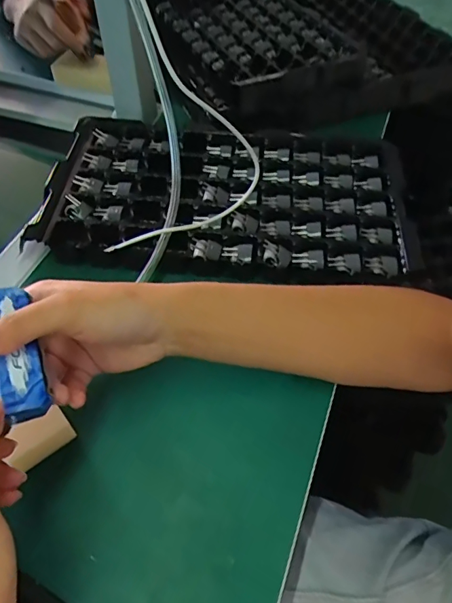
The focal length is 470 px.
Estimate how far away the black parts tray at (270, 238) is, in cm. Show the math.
Endpoints: (26, 233), (424, 262)
Real size ~ 41.9 cm
Size in the image = sqrt((424 - 26)**2 + (262 - 233)**2) = 399 px
Depth = focal length * real size / size in the image = 470 * 41.9 / 399 = 49.4 cm
